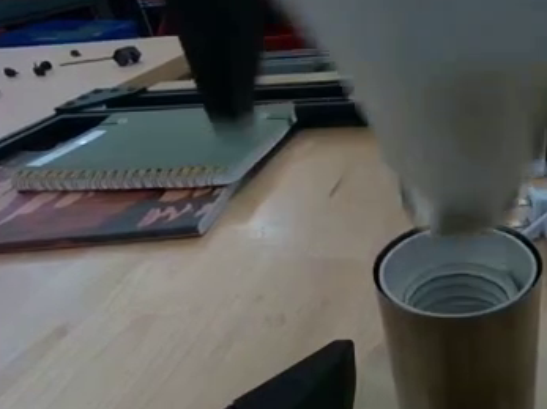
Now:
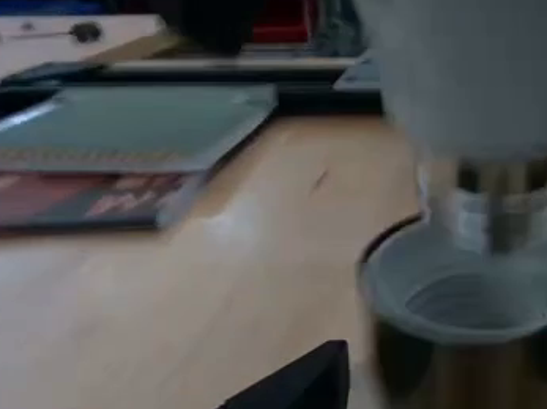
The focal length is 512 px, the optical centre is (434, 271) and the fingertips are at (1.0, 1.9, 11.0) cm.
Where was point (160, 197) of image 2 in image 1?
[198, 208]
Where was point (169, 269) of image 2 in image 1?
[210, 269]
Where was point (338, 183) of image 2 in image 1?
[351, 188]
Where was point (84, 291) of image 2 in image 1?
[140, 291]
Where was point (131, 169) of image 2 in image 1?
[173, 184]
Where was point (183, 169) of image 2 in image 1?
[217, 182]
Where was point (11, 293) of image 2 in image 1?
[83, 294]
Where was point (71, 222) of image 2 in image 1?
[127, 232]
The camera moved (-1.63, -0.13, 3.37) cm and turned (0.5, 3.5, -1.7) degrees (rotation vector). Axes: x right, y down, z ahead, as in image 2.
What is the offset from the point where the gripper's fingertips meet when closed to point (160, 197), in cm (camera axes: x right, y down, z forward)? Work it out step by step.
Same point in image 1: (198, 208)
Lens distortion: small
Corrected for the turn = (198, 208) rotated by (-0.5, -3.5, 1.7) degrees = (161, 203)
Disparity in y = 203 - 197 = 6 px, too small to triangulate
Depth by eye ≈ 26.7 cm
Right of the camera = (x - centre x) · depth / focal length = (160 - 434) · 26.7 / 512 = -14.3 cm
Down from the camera = (y - centre y) · depth / focal length = (197 - 271) · 26.7 / 512 = -3.9 cm
Offset = (right, down, depth) - fingertips = (-14.3, -3.9, 26.7) - (1.0, 1.9, 11.0) = (-15.3, -5.8, 15.7) cm
Between the fingers? no
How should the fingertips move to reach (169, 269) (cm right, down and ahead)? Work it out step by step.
Same point in image 1: (210, 269)
Lens distortion: small
Corrected for the turn = (210, 269) rotated by (-0.5, -3.5, 1.7) degrees = (172, 266)
Disparity in x = 172 - 169 = 3 px, too small to triangulate
Depth by eye ≈ 22.4 cm
Right of the camera = (x - centre x) · depth / focal length = (169 - 434) · 22.4 / 512 = -11.6 cm
Down from the camera = (y - centre y) · depth / focal length = (269 - 271) · 22.4 / 512 = -0.1 cm
Offset = (right, down, depth) - fingertips = (-11.6, -0.1, 22.4) - (1.0, 1.9, 11.0) = (-12.6, -2.0, 11.4) cm
Between the fingers? no
